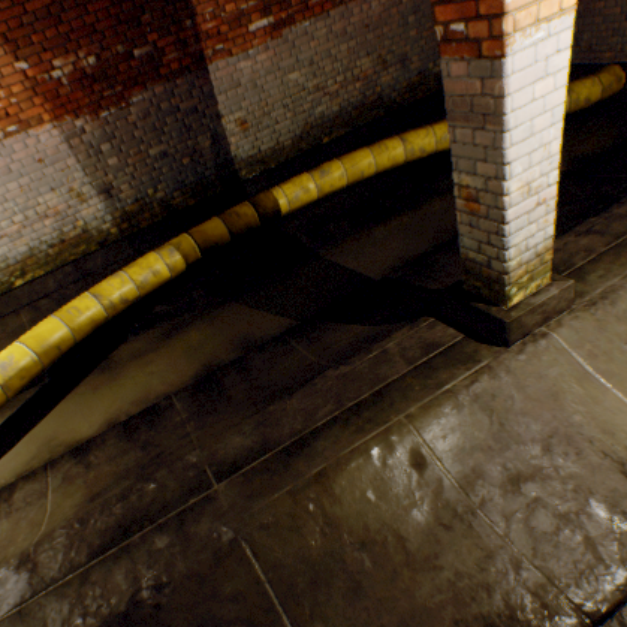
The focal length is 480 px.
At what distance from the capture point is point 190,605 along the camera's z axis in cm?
250

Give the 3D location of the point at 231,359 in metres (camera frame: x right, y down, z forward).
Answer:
(-0.88, 0.50, 4.95)

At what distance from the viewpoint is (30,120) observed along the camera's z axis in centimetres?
568

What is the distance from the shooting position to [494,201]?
3.08m

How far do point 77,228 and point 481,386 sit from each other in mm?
5604

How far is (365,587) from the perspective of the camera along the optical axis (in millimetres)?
2570

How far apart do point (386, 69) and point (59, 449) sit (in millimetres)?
7154

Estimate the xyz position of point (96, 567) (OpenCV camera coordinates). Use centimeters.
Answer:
(-132, 155, 271)

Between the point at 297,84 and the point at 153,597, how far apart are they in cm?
684

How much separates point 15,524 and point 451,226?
216 inches

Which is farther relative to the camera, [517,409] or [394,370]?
[394,370]

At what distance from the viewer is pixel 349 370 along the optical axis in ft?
12.0

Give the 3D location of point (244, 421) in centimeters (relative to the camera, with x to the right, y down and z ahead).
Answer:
(-52, 81, 347)

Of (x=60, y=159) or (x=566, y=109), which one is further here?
(x=566, y=109)

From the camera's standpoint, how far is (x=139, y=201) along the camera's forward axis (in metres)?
6.69

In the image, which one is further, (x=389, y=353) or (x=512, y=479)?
(x=389, y=353)

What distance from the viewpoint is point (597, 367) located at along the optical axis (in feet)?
11.0

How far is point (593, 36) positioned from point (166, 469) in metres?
8.52

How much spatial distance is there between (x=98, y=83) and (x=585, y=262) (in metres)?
5.70

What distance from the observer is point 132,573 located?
2632mm

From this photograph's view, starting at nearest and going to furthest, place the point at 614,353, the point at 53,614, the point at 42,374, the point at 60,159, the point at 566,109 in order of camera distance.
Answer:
the point at 53,614 → the point at 614,353 → the point at 42,374 → the point at 60,159 → the point at 566,109

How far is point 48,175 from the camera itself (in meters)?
6.00

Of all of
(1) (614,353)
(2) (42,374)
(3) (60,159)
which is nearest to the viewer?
(1) (614,353)
